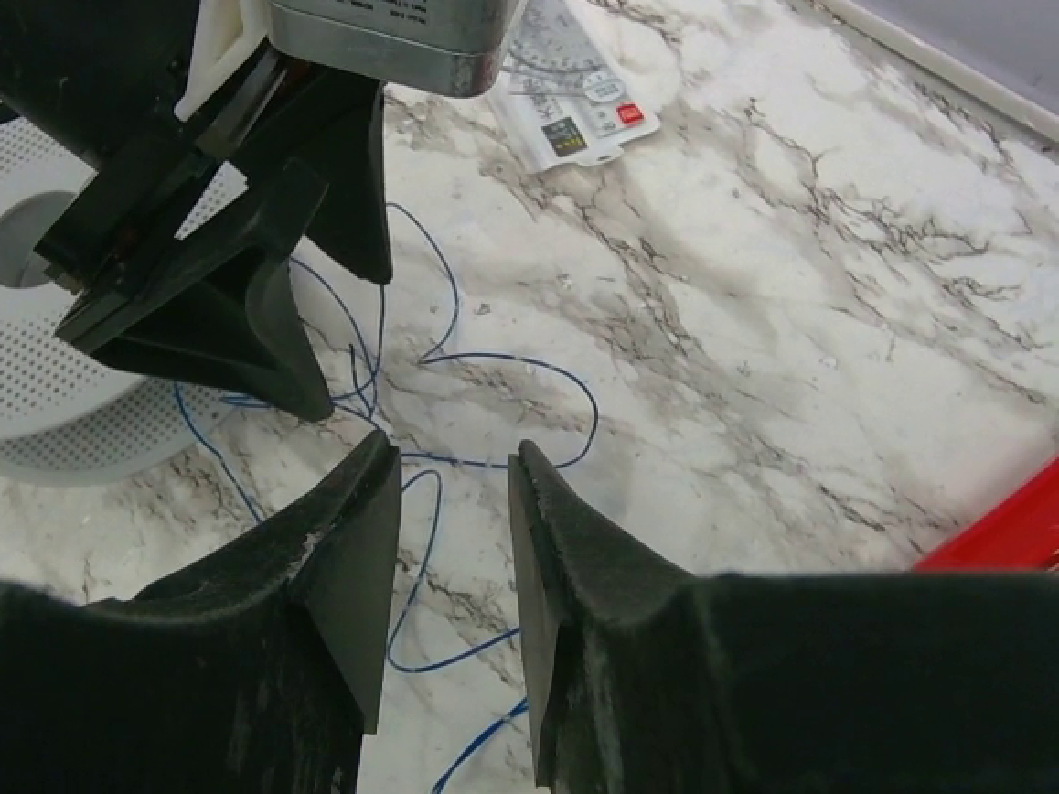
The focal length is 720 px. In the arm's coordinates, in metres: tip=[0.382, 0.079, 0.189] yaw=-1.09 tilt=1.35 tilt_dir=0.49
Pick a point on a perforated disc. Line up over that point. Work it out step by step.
Perforated disc: pixel (134, 432)
Going straight down, the gripper lands at: (491, 602)
Gap right in the image: about -0.175 m
Gap up in the image: about 0.084 m
Image right, in the arm's axes = (cos(yaw), sin(yaw)) = (cos(-1.09), sin(-1.09)) = (0.462, -0.887)
Image up, in the arm's axes = (-sin(yaw), cos(yaw)) = (0.887, 0.462)
Move = gap right * image right + gap up * image up = -0.175 * (0.462, -0.887) + 0.084 * (0.887, 0.462) = (-0.006, 0.194) m
Target = tip + move = (0.382, 0.079) + (-0.006, 0.194) = (0.376, 0.273) m
Length of the move = sqrt((-0.006)^2 + 0.194^2) = 0.194 m
Lined up already (within 0.02 m)? 0.194 >= 0.02, so no
